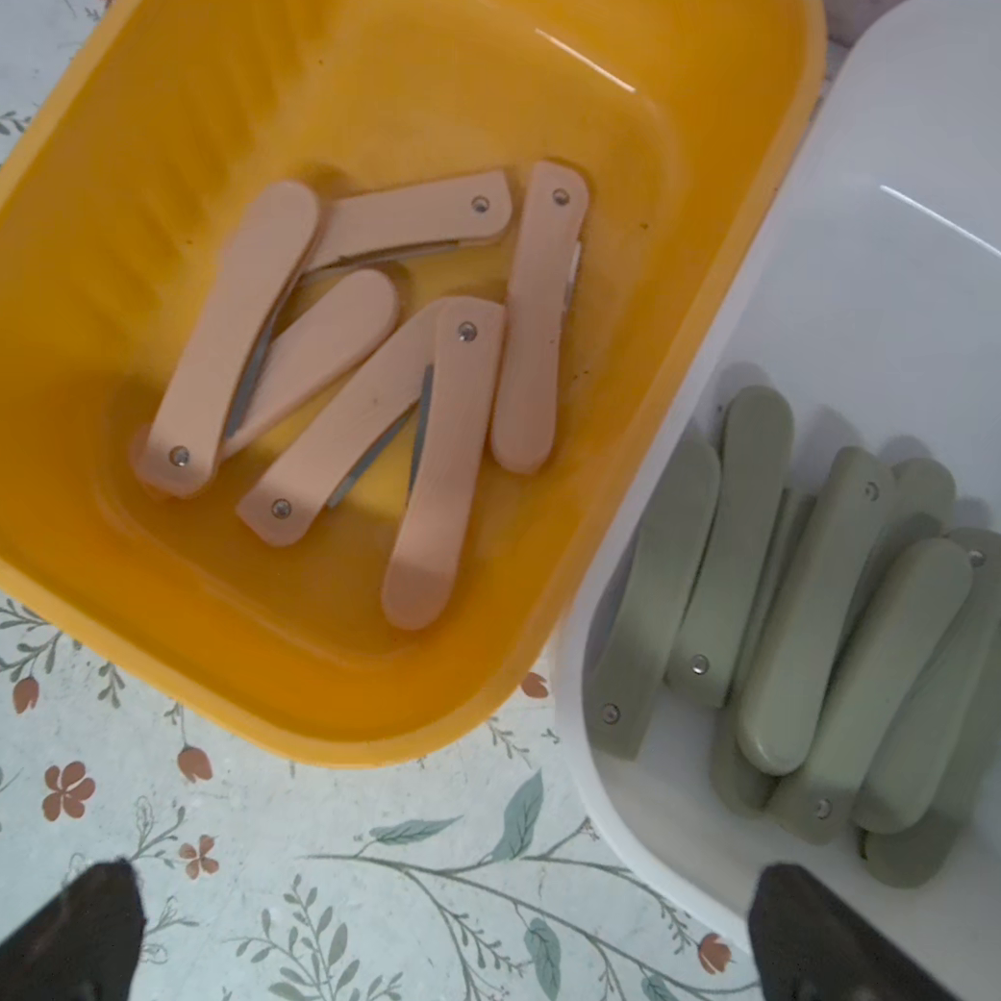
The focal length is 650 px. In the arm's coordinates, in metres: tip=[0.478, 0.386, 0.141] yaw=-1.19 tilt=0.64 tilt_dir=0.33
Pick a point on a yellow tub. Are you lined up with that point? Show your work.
Yellow tub: at (355, 82)
Spot straight below the gripper: (435, 770)
Offset right in the image ≈ -0.033 m
Offset up in the image ≈ 0.220 m
Image right, in the arm's axes = (cos(yaw), sin(yaw)) = (cos(-1.19), sin(-1.19)) = (0.372, -0.928)
Image up, in the arm's axes = (-sin(yaw), cos(yaw)) = (0.928, 0.372)
Move = offset right * image right + offset up * image up = -0.033 * (0.372, -0.928) + 0.220 * (0.928, 0.372) = (0.192, 0.112) m
New position = tip + move = (0.478, 0.386) + (0.192, 0.112) = (0.670, 0.498) m
Length of the move = sqrt(0.192^2 + 0.112^2) = 0.222 m
Lined up (within 0.02 m)? 0.222 >= 0.02, so no
